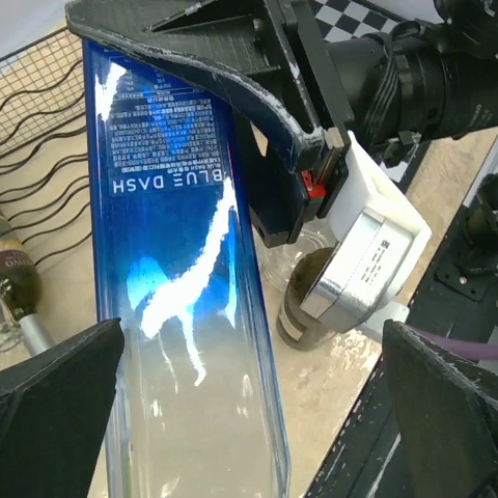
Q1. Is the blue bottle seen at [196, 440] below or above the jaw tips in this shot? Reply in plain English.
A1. The blue bottle seen at [196, 440] appears below the jaw tips in the shot.

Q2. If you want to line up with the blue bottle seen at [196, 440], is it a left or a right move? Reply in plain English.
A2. Hmm, left.

